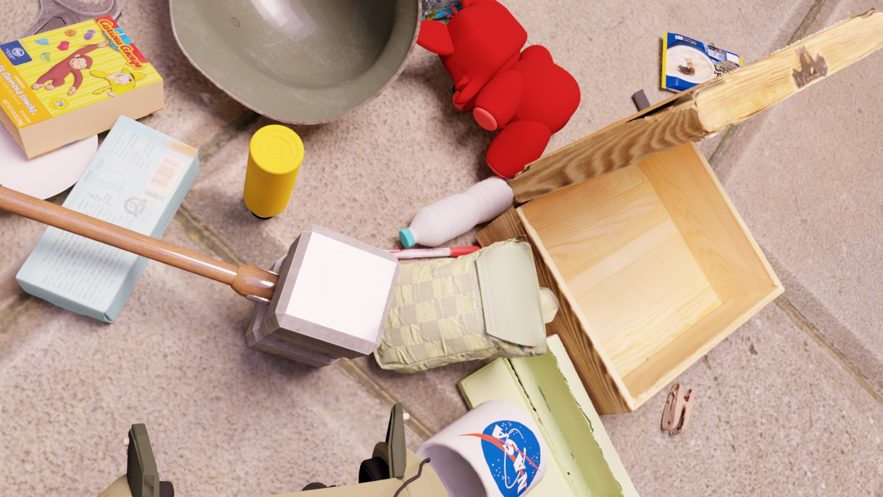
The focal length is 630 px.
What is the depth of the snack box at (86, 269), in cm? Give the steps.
Edge pixels: (160, 132), (61, 307)
True size ≈ 18.0 cm
Apparent size = √((160 - 61)² + (307 - 132)²) = 201 px
Depth = focal length · true size / apparent size = 630 · 18.0 / 201 = 56.4 cm
